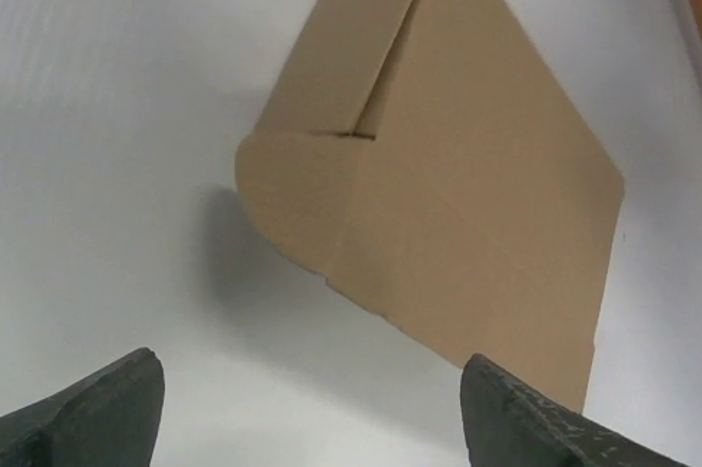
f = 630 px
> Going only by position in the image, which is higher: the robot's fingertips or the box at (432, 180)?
The box at (432, 180).
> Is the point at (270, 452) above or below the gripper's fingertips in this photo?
Below.
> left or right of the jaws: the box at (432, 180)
Right!
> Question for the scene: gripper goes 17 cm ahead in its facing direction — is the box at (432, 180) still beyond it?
Nope.
